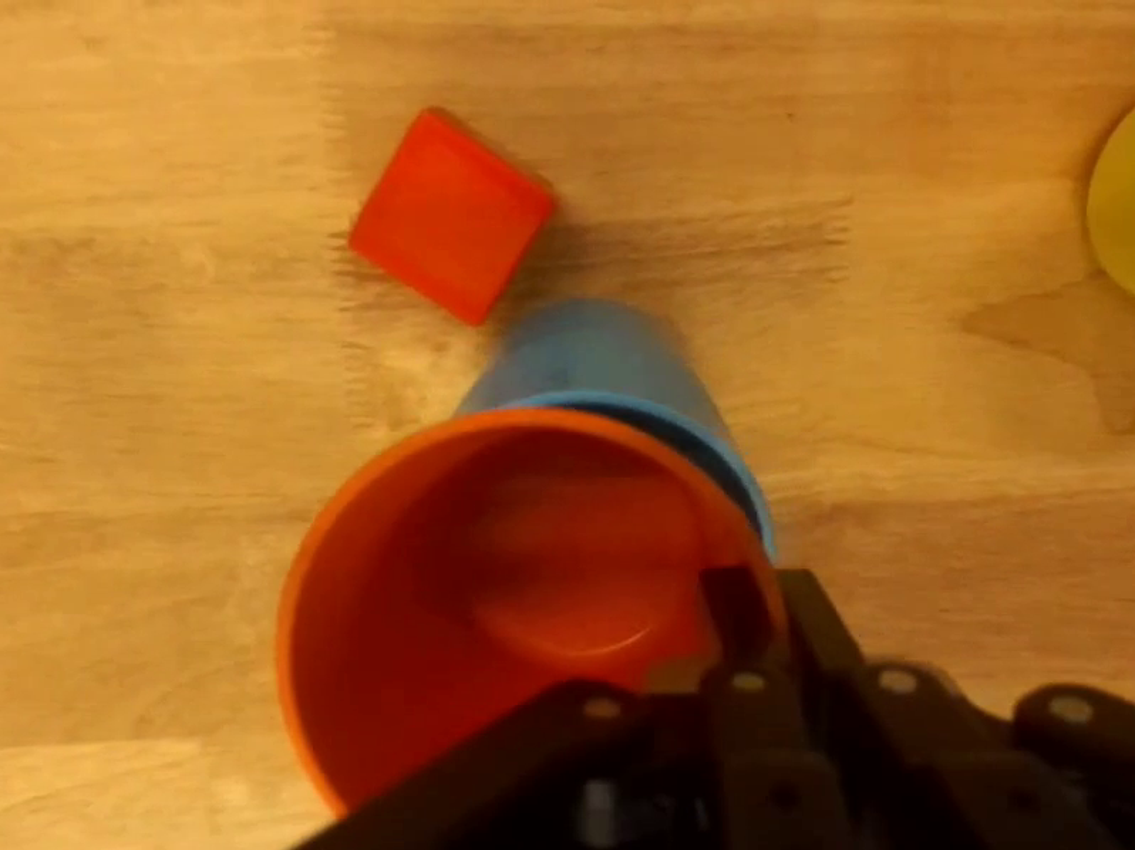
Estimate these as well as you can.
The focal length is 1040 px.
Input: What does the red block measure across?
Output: roughly 3.6 centimetres
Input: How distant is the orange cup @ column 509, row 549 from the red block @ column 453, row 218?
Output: roughly 8.0 centimetres
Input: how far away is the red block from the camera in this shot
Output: roughly 24.4 centimetres
